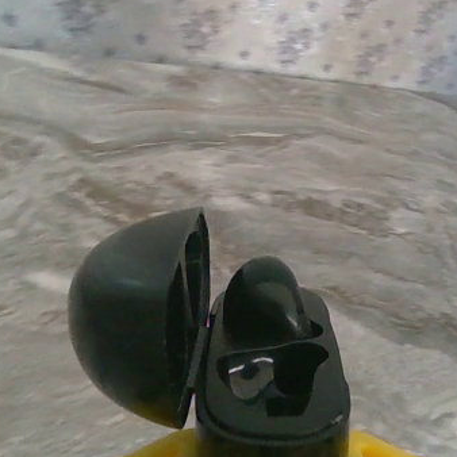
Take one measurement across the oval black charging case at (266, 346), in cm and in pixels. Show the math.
Actual span ≈ 3.0 cm
Edges: (167, 425), (323, 302)
Apparent span = √((323 − 167)² + (425 − 302)²) = 199 px
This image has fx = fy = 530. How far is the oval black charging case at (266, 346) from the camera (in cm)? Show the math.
Depth = focal length × actual span ÷ apparent span = 530 × 3.0 ÷ 199 = 8.0 cm
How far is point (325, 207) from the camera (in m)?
0.46
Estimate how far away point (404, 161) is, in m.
0.57
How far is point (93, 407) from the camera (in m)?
0.26
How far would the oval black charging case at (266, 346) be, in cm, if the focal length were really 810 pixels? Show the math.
Depth = focal length × actual span ÷ apparent span = 810 × 3.0 ÷ 199 = 12.2 cm
